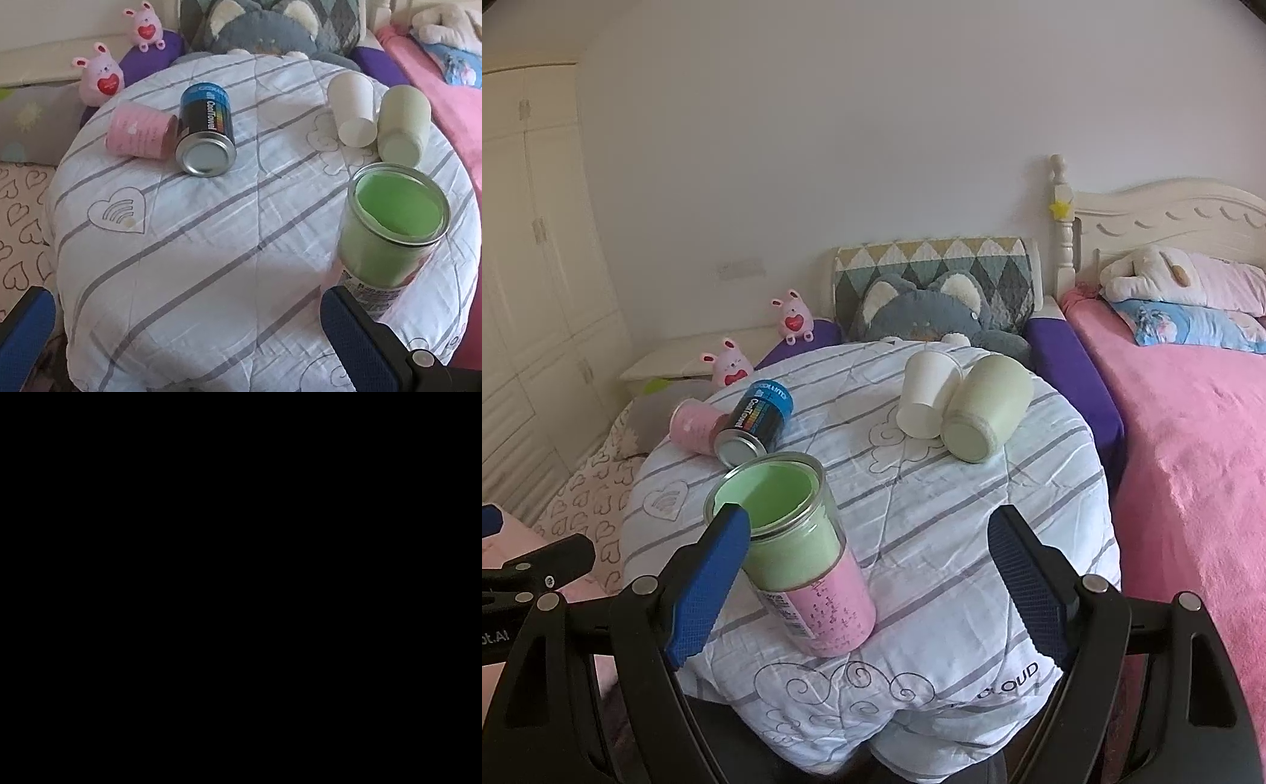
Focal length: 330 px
From this vantage point, how far off is the white paper cup at [352, 111] (centimeters)? Answer in a sentence. Its depth is about 38.3 cm.
Please estimate how far pixel [32, 71] lies from the striped white cloth at [193, 250]. Give it in centimeters. Tell me briefly. Estimated: 131.2 cm.
Pixel [32, 71] or the striped white cloth at [193, 250], which one's closer? Answer in a sentence. That would be the striped white cloth at [193, 250].
If I'm looking through this camera, how far away is pixel [392, 249] (centimeters)? Tell me briefly. Roughly 16.5 cm from the viewpoint.
How far into the scene is the pink cup at [142, 129], counting from the camera (centimeters)? Tell me briefly. Depth: 34.8 cm.
Find the distance between the pale green cup at [401, 129] and pixel [230, 352]. Give it in centimeters. Tell me briefly. approx 30.1 cm
Camera distance of the blue can at [206, 129] (centimeters)? Answer in a sentence. It's 32.7 cm away.
